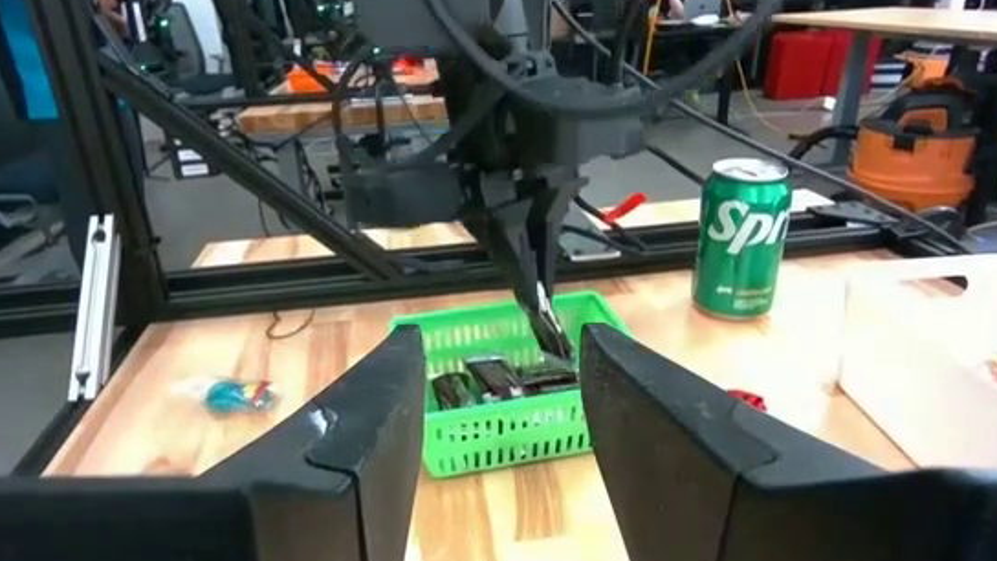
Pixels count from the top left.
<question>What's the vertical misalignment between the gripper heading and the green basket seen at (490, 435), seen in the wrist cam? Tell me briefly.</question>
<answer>Approximately 15.8 centimeters down.</answer>
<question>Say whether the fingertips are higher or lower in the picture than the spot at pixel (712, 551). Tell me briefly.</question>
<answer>The fingertips are higher in the picture.</answer>
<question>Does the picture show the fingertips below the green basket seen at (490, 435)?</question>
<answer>No.</answer>
